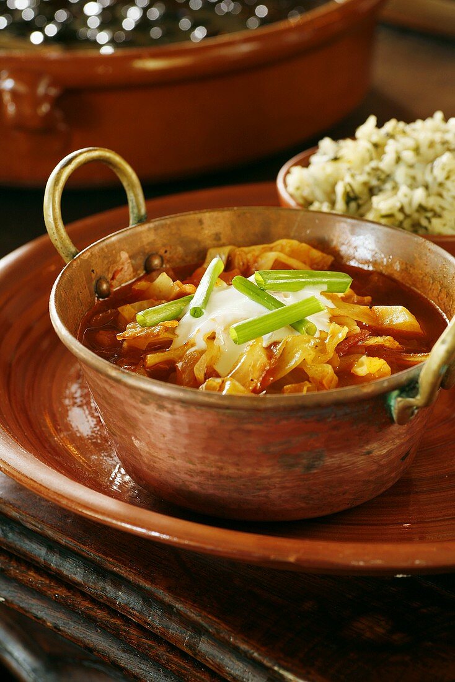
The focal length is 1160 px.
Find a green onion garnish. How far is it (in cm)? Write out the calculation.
Position in the image: (302, 279)
Edges: (255, 278), (351, 281)
Span in the image = √((351 − 255)² + (281 − 278)²) = 96 px
True span ≈ 4.0 cm
Depth = focal length × true span ÷ span in the image = 1160 × 4.0 ÷ 96 = 48.3 cm
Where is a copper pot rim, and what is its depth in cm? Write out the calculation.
Position in the image: (216, 397)
Edges: (57, 334), (423, 364)
Span in the image = √((423 − 57)² + (364 − 334)²) = 367 px
True span ≈ 12.4 cm
Depth = focal length × true span ÷ span in the image = 1160 × 12.4 ÷ 367 = 39.2 cm
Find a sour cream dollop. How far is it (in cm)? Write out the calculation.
Position in the image: (241, 311)
Edges: (176, 334), (330, 301)
Span in the image = √((330 − 176)² + (334 − 301)²) = 157 px
True span ≈ 6.1 cm
Depth = focal length × true span ÷ span in the image = 1160 × 6.1 ÷ 157 = 45.1 cm
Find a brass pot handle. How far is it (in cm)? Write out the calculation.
Position in the image: (61, 181)
Edges: (46, 224), (128, 164)
Span in the image = √((128 − 46)² + (224 − 164)²) = 102 px
True span ≈ 4.3 cm
Depth = focal length × true span ÷ span in the image = 1160 × 4.3 ÷ 102 = 48.9 cm
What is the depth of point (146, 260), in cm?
51.1
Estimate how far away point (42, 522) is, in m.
0.443
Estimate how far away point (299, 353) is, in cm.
43.5
